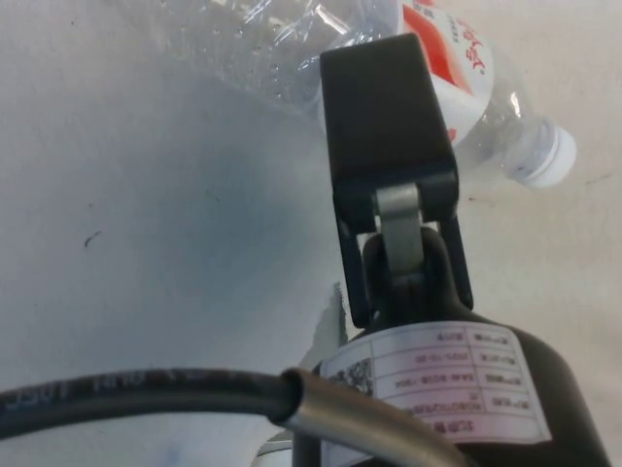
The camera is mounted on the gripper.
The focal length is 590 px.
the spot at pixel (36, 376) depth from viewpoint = 17 inches
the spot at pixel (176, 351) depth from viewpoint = 17 inches
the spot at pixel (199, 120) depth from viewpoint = 12 inches
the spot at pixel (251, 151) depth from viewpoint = 13 inches
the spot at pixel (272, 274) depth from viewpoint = 15 inches
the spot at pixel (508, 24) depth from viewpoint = 11 inches
